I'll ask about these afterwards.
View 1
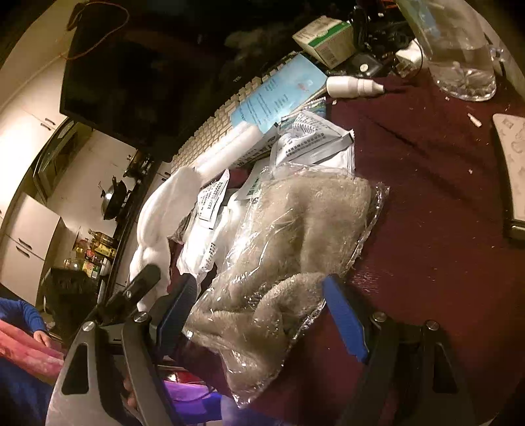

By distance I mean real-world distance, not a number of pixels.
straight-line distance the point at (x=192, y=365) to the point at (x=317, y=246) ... 0.218 m
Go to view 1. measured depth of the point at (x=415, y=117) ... 0.127 m
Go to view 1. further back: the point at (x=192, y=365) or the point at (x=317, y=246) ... the point at (x=192, y=365)
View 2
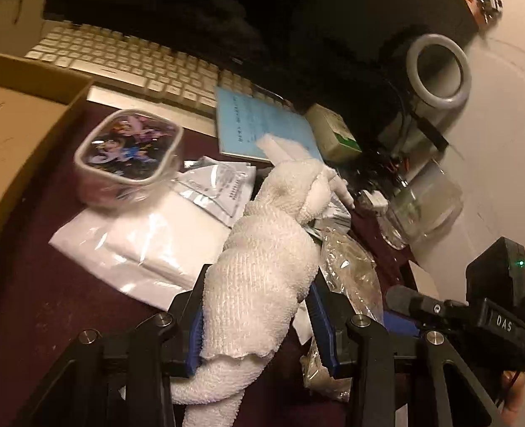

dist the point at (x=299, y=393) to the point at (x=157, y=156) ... 0.193 m
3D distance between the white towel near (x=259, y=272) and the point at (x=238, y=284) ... 0.008 m
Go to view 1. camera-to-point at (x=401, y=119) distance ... 0.138 m
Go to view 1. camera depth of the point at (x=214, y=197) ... 0.255 m
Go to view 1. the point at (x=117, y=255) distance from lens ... 0.892 m
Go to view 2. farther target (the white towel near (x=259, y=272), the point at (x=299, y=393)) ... the point at (x=299, y=393)
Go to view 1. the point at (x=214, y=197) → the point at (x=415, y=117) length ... 0.248 m
